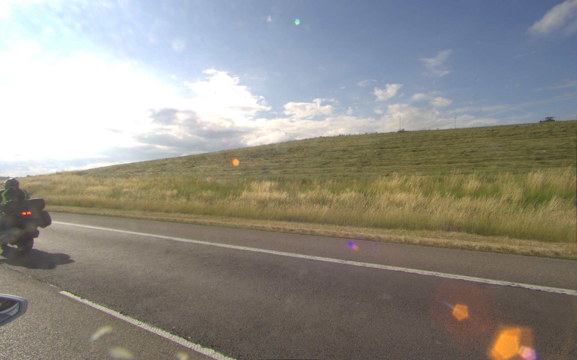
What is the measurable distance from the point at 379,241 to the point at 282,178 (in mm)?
22808

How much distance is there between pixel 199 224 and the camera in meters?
12.8

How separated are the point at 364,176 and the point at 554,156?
1727 cm

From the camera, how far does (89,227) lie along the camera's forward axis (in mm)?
11383

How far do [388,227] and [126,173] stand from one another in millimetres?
58944

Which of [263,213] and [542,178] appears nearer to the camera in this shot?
[263,213]

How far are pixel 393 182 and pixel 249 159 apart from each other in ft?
129

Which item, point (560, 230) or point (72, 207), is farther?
point (72, 207)

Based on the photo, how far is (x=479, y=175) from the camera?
2141cm

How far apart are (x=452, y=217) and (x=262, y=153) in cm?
5742

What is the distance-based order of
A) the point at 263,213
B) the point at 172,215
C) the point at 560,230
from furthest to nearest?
the point at 172,215
the point at 263,213
the point at 560,230

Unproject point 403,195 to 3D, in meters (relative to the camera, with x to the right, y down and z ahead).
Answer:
(6.29, 0.51, 16.19)

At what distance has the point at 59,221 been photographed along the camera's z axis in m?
7.02

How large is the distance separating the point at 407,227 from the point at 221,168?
41.4 metres

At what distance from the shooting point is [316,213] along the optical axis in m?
13.8

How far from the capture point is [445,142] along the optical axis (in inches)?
1856

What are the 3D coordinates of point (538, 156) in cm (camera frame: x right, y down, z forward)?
(2439, -277, 2886)

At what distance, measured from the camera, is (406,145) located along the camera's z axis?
50.8 meters

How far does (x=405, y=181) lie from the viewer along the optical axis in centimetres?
2209

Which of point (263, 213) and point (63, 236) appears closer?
point (63, 236)

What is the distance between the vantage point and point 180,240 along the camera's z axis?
28.4ft

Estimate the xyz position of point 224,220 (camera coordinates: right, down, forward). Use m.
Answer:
(-3.20, 1.66, 14.52)

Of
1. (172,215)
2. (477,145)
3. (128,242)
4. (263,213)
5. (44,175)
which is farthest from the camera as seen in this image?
(44,175)
